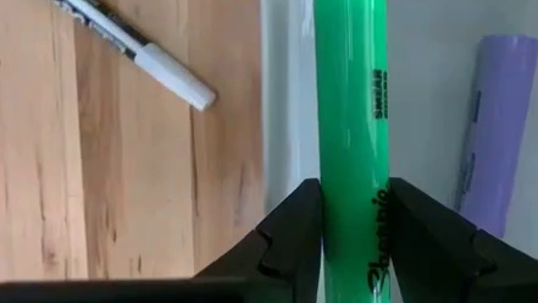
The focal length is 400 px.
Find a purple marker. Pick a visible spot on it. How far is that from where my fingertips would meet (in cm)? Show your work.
Where the fingertips would meet: pixel (357, 193), depth ~ 10.9 cm
Purple marker: pixel (493, 138), depth ~ 13.7 cm
Ahead = object depth - fingertip depth = 13.7 - 10.9 = 2.8 cm
Right of the fingertips ~ 5.0 cm
Down from the fingertips ~ -1.4 cm
Distance = sqrt(ahead**2 + right**2 + down**2) = sqrt(2.8**2 + 5.0**2 + (-1.4)**2) = 5.9 cm
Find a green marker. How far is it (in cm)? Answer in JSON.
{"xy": [351, 115], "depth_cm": 9.3}
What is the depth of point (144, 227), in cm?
16.0
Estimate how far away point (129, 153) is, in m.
0.16
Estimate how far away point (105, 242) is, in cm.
16.1
